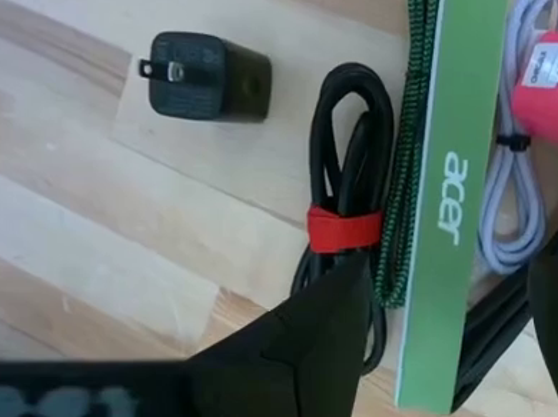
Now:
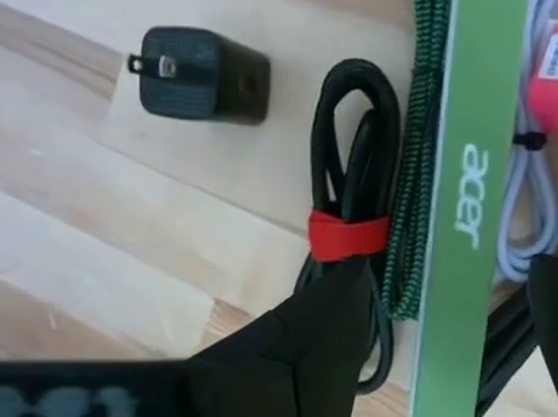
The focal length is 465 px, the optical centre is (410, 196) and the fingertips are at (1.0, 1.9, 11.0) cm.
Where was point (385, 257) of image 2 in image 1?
[379, 250]
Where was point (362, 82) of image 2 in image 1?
[359, 85]
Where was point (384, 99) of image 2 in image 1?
[378, 101]
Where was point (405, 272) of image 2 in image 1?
[397, 263]
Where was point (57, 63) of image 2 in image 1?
[70, 62]
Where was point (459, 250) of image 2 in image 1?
[441, 246]
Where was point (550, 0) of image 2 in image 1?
[534, 12]
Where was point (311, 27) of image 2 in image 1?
[311, 31]
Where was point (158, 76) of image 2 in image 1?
[167, 80]
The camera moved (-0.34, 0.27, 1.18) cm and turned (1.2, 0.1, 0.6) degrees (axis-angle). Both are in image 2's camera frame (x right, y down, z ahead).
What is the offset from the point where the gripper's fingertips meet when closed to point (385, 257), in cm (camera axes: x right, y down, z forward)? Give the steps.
Match in image 1: (379, 250)
Lens distortion: small
With the camera's turn undone = (379, 250) rotated by (-1.2, -0.1, -0.6) degrees = (379, 260)
Disparity in x = 379 - 385 = -6 px, too small to triangulate
Depth by eye: about 17.9 cm
Right of the camera = (x - centre x) * depth / focal length = (385 - 410) * 17.9 / 465 = -1.0 cm
Down from the camera = (y - centre y) * depth / focal length = (257 - 196) * 17.9 / 465 = 2.3 cm
From the fingertips = (right, down, depth) - fingertips = (-1.0, 2.3, 17.9) - (1.0, 1.9, 11.0) = (-2.0, 0.4, 6.9) cm
If I closed now, would that point be between the fingertips? no
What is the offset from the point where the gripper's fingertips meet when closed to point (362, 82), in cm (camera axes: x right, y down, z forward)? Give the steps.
Match in image 1: (359, 85)
Lens distortion: small
With the camera's turn undone = (359, 85) rotated by (-1.2, -0.1, -0.6) degrees = (357, 96)
Disparity in y = 96 - 82 = 14 px
Pixels from centre = 96 - 196 = -100 px
Depth = (focal length * move down - pixels from centre * move ahead) / disparity = (465 * 0.27 - (-100) * 1.18) / 14 = (125.55 - (-118)) / 14 = 243.55 / 14 = 17.4 cm
Right of the camera = (x - centre x) * depth / focal length = (362 - 410) * 17.4 / 465 = -1.8 cm
Down from the camera = (y - centre y) * depth / focal length = (82 - 196) * 17.4 / 465 = -4.3 cm
From the fingertips = (right, down, depth) - fingertips = (-1.8, -4.3, 17.4) - (1.0, 1.9, 11.0) = (-2.8, -6.2, 6.4) cm
If I closed now, would that point be between the fingertips? no
